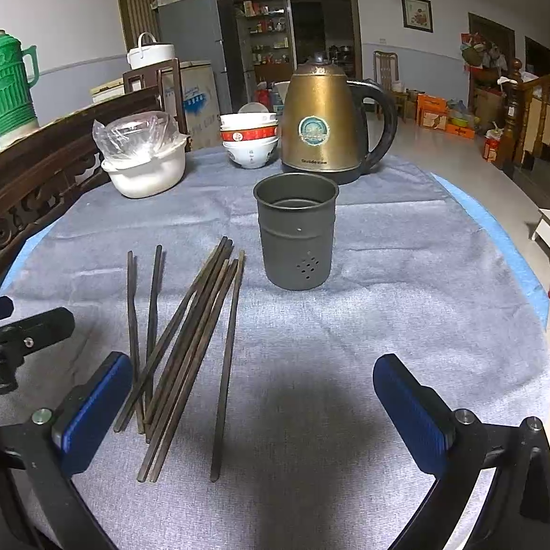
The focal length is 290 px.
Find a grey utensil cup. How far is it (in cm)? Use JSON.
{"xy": [286, 254], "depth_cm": 27.8}
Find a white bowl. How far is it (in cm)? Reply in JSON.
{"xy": [144, 179], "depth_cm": 50.5}
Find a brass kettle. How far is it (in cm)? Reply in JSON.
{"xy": [325, 133], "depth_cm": 42.8}
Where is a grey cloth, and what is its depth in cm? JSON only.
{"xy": [317, 468], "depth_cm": 16.9}
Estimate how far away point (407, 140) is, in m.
2.592
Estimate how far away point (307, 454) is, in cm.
17.8
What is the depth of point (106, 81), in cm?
170.5
